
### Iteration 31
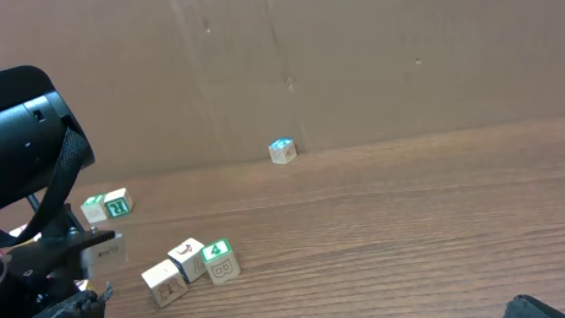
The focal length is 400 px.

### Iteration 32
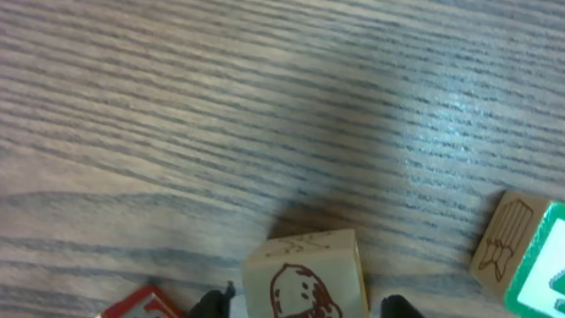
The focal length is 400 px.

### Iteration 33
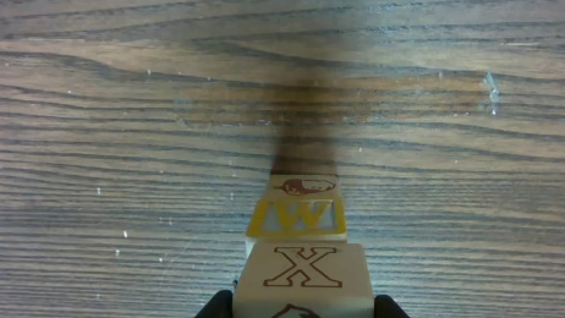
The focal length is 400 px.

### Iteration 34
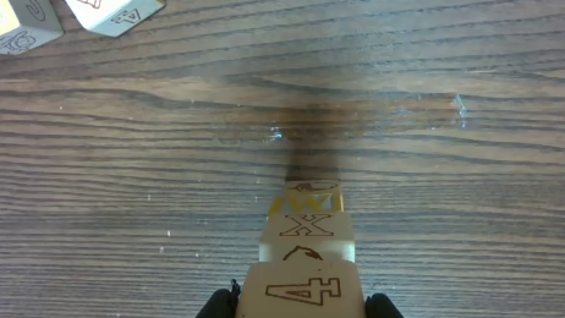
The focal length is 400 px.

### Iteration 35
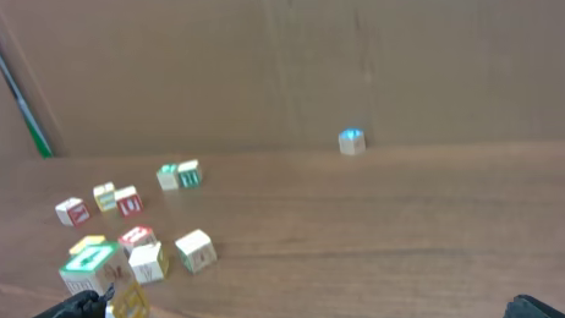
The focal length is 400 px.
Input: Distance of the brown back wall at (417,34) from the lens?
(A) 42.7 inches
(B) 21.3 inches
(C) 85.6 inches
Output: B
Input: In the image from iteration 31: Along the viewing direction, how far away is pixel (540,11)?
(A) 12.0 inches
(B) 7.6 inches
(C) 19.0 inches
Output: C
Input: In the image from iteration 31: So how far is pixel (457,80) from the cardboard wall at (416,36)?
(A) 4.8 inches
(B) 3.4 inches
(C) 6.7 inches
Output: B
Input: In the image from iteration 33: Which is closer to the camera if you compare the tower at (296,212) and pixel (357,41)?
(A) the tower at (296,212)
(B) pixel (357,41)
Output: A
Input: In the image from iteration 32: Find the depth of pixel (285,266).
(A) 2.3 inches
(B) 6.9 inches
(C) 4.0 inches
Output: C
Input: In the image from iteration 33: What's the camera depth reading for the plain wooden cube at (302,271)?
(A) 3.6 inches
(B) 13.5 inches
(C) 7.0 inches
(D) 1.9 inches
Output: A
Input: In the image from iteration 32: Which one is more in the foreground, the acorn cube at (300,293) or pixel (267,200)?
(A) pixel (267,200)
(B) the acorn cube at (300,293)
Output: B
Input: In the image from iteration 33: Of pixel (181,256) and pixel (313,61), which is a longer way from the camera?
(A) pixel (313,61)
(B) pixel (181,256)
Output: B
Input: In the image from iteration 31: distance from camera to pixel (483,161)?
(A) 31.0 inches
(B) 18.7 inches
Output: B
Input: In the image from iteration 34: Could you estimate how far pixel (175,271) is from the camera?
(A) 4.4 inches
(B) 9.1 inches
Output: B
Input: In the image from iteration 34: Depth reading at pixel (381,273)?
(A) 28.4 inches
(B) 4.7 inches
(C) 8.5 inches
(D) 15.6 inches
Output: C
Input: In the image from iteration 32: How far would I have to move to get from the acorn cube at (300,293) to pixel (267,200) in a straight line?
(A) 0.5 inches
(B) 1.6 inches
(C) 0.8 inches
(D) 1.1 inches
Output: B
